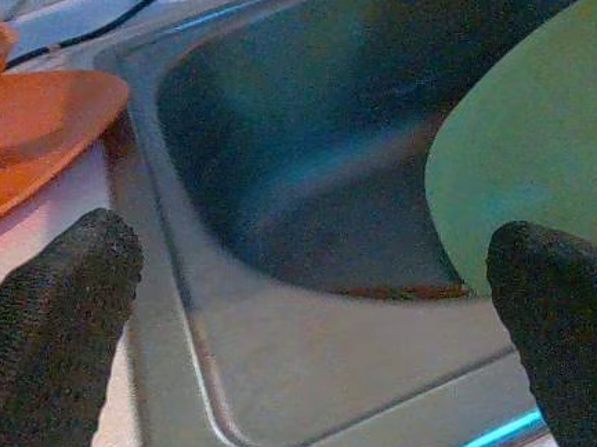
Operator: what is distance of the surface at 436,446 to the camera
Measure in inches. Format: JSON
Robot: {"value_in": 5.7}
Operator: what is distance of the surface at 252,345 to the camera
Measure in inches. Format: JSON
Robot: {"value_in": 7.2}
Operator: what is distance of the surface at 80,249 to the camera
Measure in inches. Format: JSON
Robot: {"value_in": 3.2}
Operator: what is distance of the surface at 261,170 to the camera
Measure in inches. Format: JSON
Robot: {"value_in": 19.2}
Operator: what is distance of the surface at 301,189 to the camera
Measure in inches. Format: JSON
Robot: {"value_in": 20.1}
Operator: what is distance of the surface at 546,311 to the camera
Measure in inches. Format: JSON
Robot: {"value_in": 3.4}
